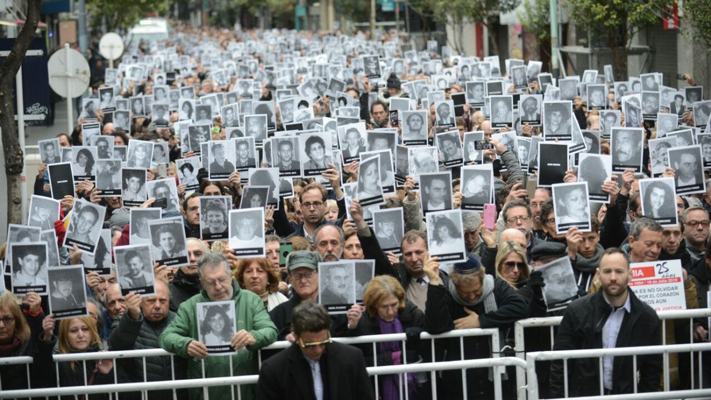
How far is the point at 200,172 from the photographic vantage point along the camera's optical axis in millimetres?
13211

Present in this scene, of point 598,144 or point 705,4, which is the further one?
point 705,4

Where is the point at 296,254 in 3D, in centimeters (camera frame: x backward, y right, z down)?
(-764, -36, 34)

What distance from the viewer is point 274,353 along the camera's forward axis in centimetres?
717

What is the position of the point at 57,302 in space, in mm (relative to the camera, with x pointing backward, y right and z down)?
(-7406, -1787, 612)

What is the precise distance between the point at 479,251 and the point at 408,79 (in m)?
15.1

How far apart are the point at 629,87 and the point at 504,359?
43.6 feet

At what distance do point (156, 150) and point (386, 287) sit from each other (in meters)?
8.70

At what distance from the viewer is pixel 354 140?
12.8 metres

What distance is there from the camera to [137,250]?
7.69 meters

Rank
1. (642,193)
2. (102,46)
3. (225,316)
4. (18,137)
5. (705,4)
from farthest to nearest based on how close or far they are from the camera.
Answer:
(102,46) → (705,4) → (18,137) → (642,193) → (225,316)

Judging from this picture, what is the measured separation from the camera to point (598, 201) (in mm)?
9930

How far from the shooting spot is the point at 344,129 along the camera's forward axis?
503 inches

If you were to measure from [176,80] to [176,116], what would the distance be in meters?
8.53

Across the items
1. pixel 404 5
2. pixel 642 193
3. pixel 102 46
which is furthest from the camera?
pixel 404 5

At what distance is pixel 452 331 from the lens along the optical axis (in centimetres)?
708

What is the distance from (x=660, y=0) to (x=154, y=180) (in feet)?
40.4

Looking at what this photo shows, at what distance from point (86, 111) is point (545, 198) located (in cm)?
1253

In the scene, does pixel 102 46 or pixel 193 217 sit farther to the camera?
pixel 102 46

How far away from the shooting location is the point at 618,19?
2430 centimetres

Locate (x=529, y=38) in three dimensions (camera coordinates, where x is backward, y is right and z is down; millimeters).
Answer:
(-44125, 6227, -5778)

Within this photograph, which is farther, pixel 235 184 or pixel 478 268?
pixel 235 184

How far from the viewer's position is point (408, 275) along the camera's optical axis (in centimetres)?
827
